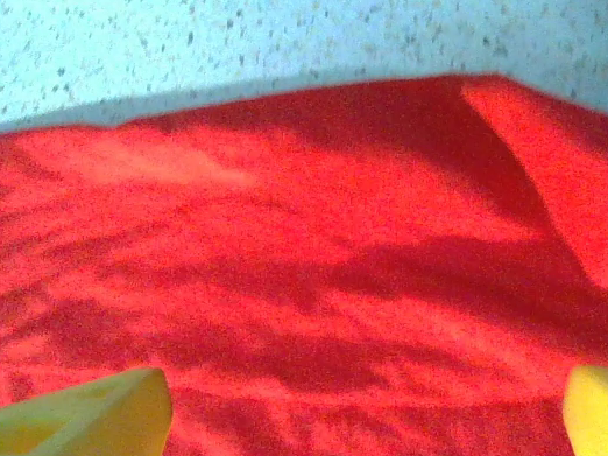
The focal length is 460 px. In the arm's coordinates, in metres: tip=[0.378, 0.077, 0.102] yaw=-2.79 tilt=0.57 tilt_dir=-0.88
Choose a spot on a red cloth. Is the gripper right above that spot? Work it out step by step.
Red cloth: at (366, 275)
Spot straight below the gripper: (409, 330)
Offset right in the image ≈ -0.016 m
Offset up in the image ≈ 0.020 m
Image right, in the arm's axes = (cos(yaw), sin(yaw)) = (cos(-2.79), sin(-2.79)) = (-0.939, -0.344)
Image up, in the arm's axes = (-sin(yaw), cos(yaw)) = (0.344, -0.939)
Move = offset right × image right + offset up × image up = -0.016 × (-0.939, -0.344) + 0.020 × (0.344, -0.939) = (0.022, -0.013) m
New position = tip + move = (0.378, 0.077) + (0.022, -0.013) = (0.400, 0.064) m
Distance to move = √(0.022² + (-0.013)²) = 0.026 m
Lined up (within 0.02 m)? 0.026 ≥ 0.02, so no
